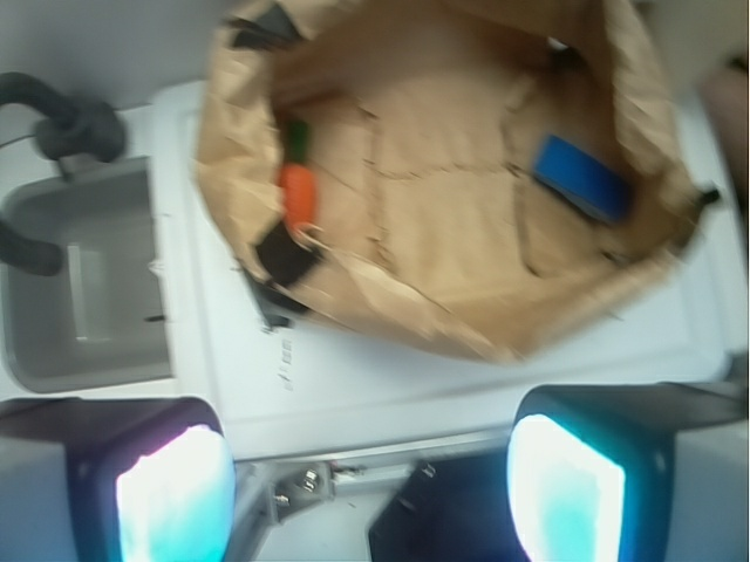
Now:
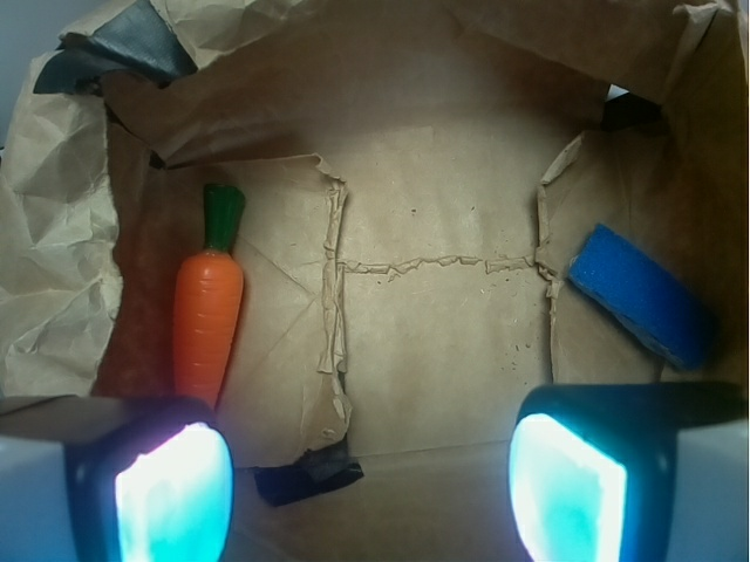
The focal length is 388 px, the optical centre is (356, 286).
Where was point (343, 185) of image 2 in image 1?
[376, 119]
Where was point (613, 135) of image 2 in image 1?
[558, 75]
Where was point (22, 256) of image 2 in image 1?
[226, 138]
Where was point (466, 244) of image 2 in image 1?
[461, 155]
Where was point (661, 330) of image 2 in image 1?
[592, 196]
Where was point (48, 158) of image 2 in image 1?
[243, 84]
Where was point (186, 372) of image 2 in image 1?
hidden
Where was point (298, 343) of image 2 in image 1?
[352, 227]
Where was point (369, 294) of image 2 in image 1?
[398, 192]
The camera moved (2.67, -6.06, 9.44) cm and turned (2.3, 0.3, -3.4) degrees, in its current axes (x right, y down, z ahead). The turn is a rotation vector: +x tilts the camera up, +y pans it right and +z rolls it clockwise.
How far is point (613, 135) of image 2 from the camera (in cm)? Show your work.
In image 1: (558, 75)
Lens distortion: too large to triangulate
Depth: about 18.9 cm
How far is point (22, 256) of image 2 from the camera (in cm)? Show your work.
In image 1: (226, 138)
Lens distortion: too large to triangulate
Depth: about 9.4 cm
